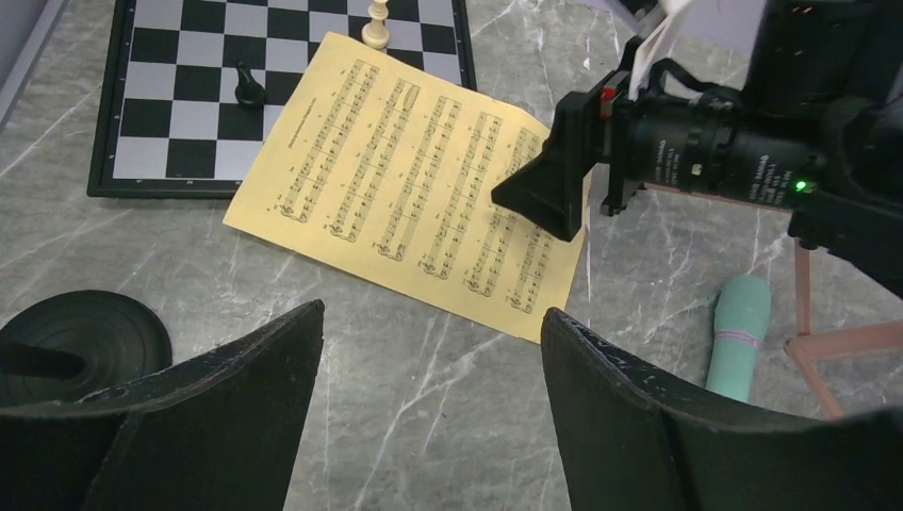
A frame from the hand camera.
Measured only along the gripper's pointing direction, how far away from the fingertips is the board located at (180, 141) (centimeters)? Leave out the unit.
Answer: 22.2
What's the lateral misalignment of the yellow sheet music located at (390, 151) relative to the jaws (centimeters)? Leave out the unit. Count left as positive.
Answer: +4.9
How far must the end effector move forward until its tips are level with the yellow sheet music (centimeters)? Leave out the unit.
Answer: 24.8
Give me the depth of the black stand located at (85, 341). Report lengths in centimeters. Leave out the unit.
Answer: 31.2
